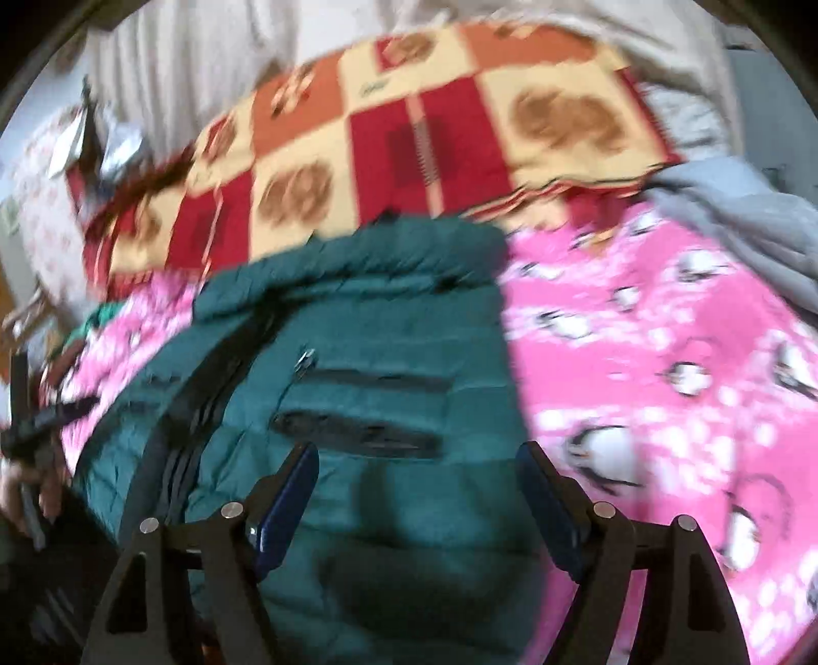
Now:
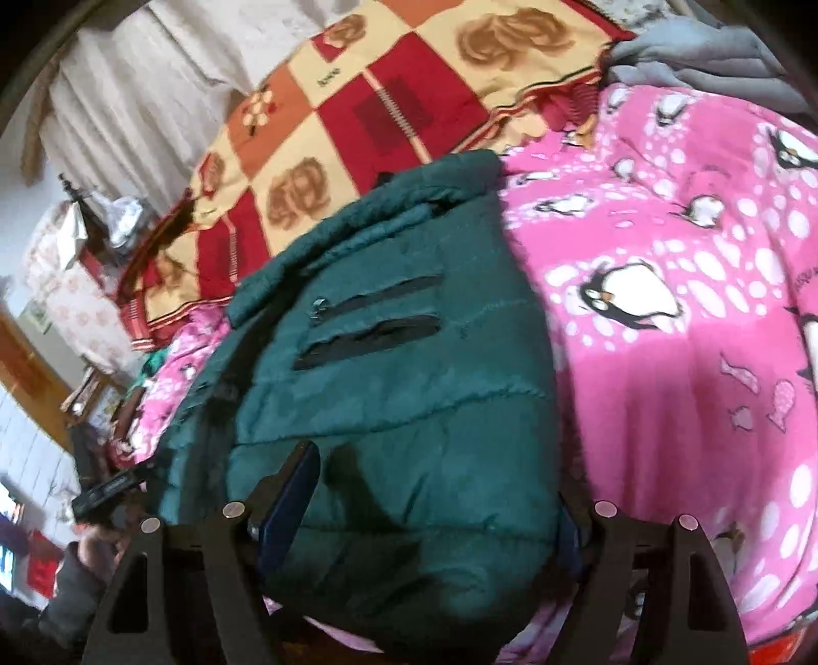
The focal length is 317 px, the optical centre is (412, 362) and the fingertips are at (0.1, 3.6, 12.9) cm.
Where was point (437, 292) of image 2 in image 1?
[440, 408]
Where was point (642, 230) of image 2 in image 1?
[631, 389]
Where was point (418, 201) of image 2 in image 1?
[427, 269]
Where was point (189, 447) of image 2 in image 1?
[137, 459]
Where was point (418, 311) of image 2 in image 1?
[419, 424]
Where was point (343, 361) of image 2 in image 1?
[333, 448]
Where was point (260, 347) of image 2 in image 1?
[232, 377]
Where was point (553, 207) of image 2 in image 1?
[551, 323]
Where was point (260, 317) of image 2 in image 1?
[232, 333]
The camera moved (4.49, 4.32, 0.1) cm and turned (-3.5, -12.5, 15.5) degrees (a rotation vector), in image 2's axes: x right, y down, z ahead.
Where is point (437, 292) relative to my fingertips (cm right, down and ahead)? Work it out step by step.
Match in image 1: (440, 408)
Lens distortion: small
With the camera's turn undone = (440, 408) rotated by (3.5, 12.5, -15.5) degrees = (520, 371)
Shift in x = 520 - 437 = 83 px
Pixels from centre = 520 - 412 = 108 px
Depth = (focal length * move right - pixels from centre * move ahead) / shift = (317 * 4.49 - 108 * 0.1) / 83 = (1423.33 - 10.8) / 83 = 1412.53 / 83 = 17.0 cm
Right of the camera = (x - centre x) * depth / focal length = (437 - 412) * 17.0 / 317 = 1.3 cm
Down from the camera = (y - centre y) * depth / focal length = (292 - 362) * 17.0 / 317 = -3.8 cm
Offset = (right, down, depth) - fingertips = (1.3, -3.8, 17.0) - (0.1, 3.6, 12.9) = (1.2, -7.4, 4.1) cm
Is that point where the fingertips would close? no
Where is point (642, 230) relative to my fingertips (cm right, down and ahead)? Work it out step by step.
Match in image 1: (631, 389)
Lens distortion: too large to triangulate
Depth ≈ 14.4 cm
Right of the camera ≈ 14.2 cm
Down from the camera ≈ -8.1 cm
Offset = (right, down, depth) - fingertips = (14.2, -8.1, 14.4) - (0.1, 3.6, 12.9) = (14.1, -11.7, 1.5) cm
Is that point where the fingertips would close? no
